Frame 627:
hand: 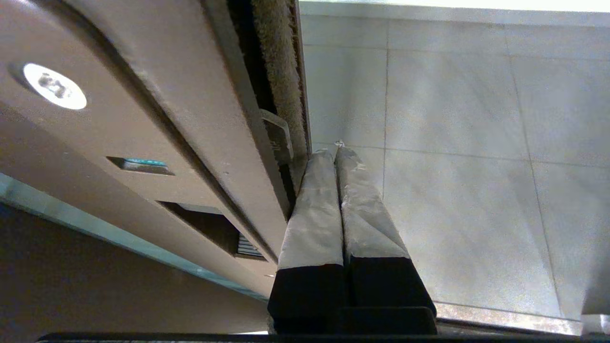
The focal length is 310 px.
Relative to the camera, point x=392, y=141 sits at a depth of 129.5 cm.
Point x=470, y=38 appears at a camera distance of 148.3 cm.
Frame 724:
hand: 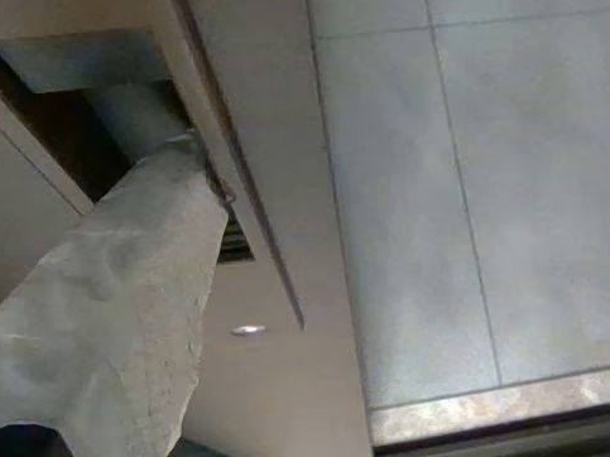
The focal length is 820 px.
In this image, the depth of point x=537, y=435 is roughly 108.4 cm.
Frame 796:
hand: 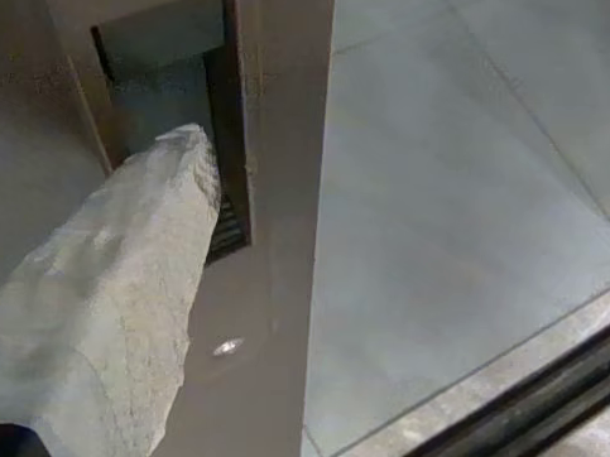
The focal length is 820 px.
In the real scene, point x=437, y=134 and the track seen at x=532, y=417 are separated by 49.8 cm, point to point.
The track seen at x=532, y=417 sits 111.8 cm from the camera.
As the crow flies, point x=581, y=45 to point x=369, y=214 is 54.2 cm.
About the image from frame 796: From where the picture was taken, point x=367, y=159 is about 134.2 cm away.
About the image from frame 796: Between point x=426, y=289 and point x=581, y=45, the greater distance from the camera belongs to point x=581, y=45.
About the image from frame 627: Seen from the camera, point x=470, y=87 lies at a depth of 137.8 cm.
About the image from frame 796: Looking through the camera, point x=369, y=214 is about 130.0 cm away.
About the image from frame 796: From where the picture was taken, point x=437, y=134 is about 136.6 cm away.
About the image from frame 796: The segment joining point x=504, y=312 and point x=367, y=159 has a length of 33.2 cm.
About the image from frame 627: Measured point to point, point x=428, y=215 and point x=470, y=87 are 64.9 cm apart.
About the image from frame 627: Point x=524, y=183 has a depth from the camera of 119.2 cm.
